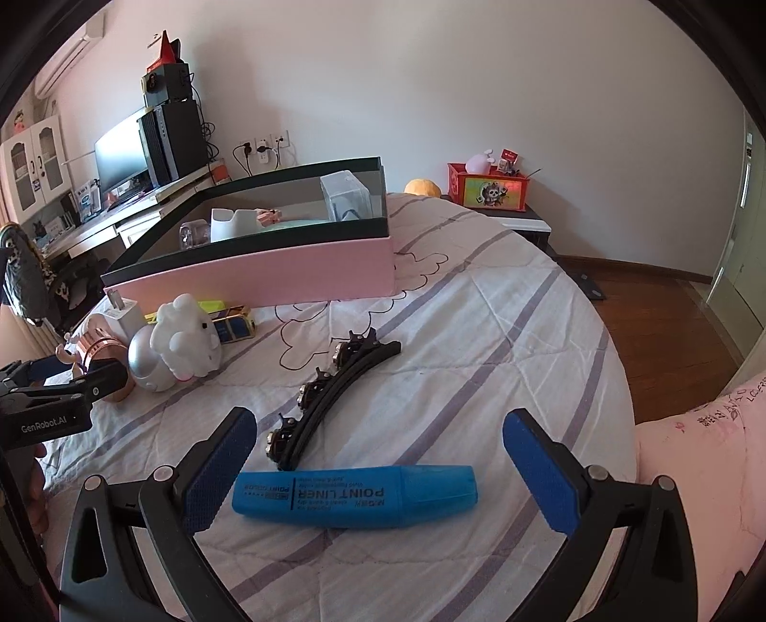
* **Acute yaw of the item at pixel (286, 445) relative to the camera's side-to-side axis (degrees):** 55°
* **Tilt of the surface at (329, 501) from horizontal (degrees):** 4°
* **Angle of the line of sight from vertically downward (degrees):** 51°
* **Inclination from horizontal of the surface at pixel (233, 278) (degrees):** 89°
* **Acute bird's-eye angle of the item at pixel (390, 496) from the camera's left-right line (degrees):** 2°
